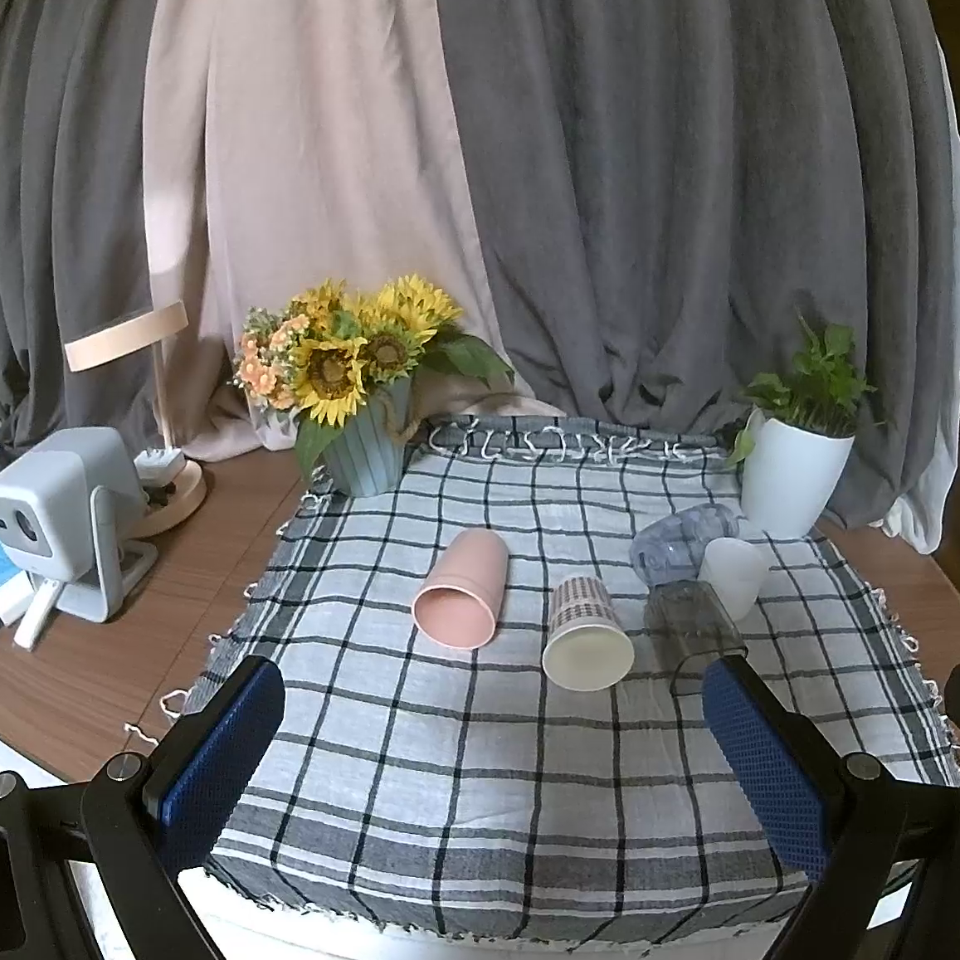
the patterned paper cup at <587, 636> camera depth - 393mm.
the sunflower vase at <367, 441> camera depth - 611mm.
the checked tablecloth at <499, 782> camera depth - 340mm.
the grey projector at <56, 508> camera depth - 365mm.
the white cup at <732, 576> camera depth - 442mm.
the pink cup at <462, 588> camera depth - 415mm.
